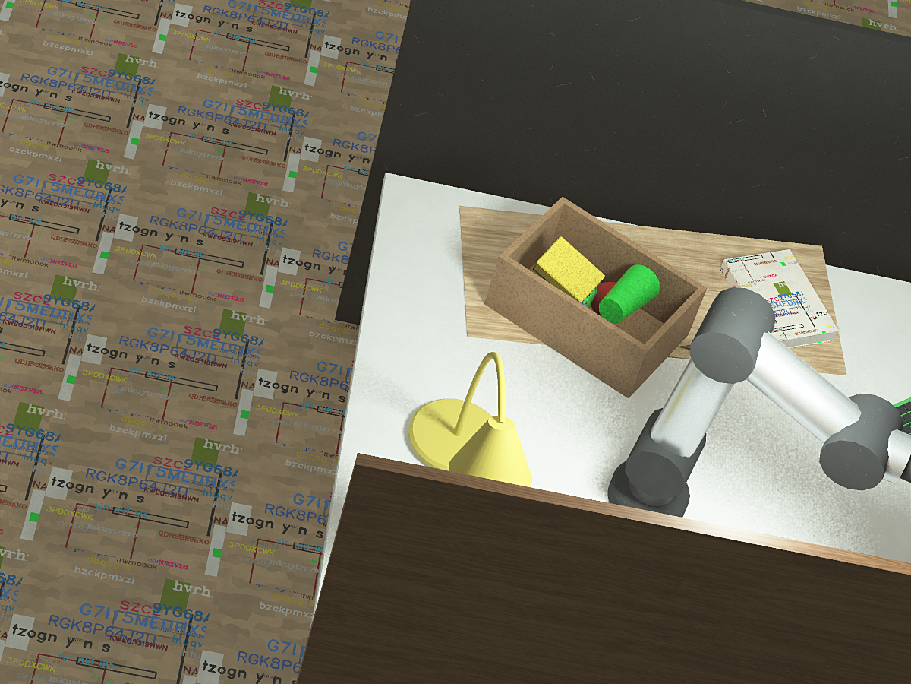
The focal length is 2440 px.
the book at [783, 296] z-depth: 4.30 m
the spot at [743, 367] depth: 3.61 m
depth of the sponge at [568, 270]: 4.10 m
